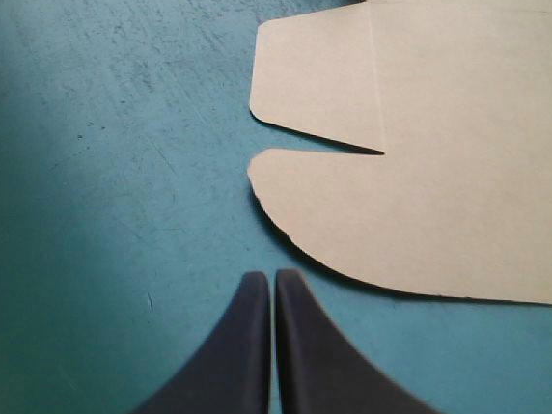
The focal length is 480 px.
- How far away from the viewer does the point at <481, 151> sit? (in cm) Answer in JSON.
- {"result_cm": 34.3}
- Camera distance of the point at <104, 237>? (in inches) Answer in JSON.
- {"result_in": 11.6}
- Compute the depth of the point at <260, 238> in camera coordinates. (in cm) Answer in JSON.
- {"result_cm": 29.8}
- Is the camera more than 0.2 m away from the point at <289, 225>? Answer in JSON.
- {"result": true}
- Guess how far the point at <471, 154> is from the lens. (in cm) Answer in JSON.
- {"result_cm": 34.2}
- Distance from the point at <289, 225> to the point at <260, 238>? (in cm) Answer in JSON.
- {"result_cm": 2.1}
